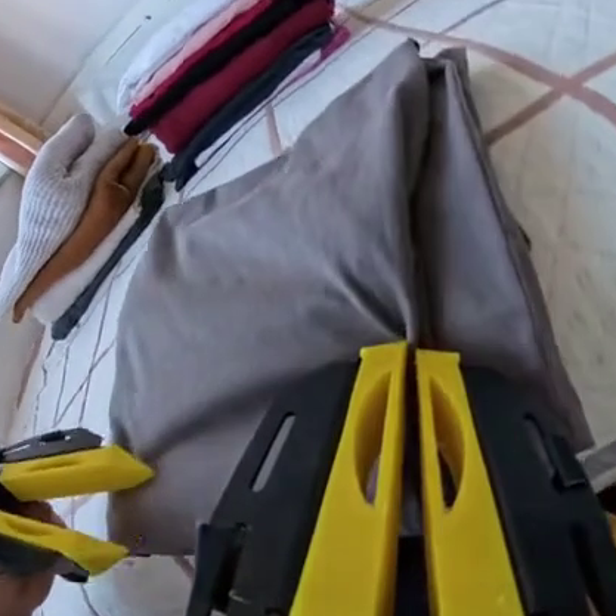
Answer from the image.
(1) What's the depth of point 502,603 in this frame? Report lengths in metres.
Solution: Approximately 0.048 metres.
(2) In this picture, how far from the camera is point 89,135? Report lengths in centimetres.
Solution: Approximately 74.5 centimetres.
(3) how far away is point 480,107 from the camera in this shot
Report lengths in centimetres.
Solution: Approximately 22.6 centimetres.
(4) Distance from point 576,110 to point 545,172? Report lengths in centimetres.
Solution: Approximately 4.8 centimetres.
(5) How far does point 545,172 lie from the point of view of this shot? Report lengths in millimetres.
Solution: Approximately 172 millimetres.
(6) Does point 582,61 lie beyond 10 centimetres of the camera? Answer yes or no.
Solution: Yes.
